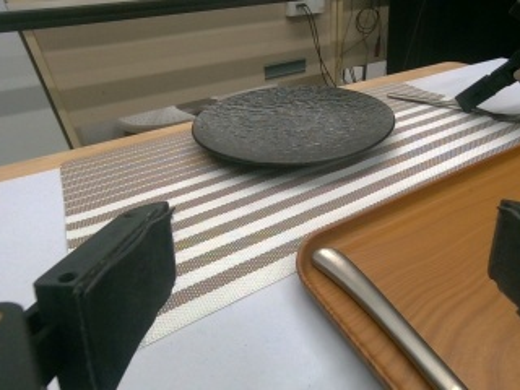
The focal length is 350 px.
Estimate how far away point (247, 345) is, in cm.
17.4
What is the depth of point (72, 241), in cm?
24.7
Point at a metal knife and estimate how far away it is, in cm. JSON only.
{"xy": [379, 312], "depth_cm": 17.8}
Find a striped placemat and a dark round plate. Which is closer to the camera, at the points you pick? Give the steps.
Striped placemat: at (233, 202), depth ≈ 27.9 cm
Dark round plate: at (294, 125), depth ≈ 38.5 cm
Depths: 27.9 < 38.5
Closer to the camera: striped placemat
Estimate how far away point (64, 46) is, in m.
1.120
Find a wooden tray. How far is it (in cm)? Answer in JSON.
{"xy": [452, 244], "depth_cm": 22.4}
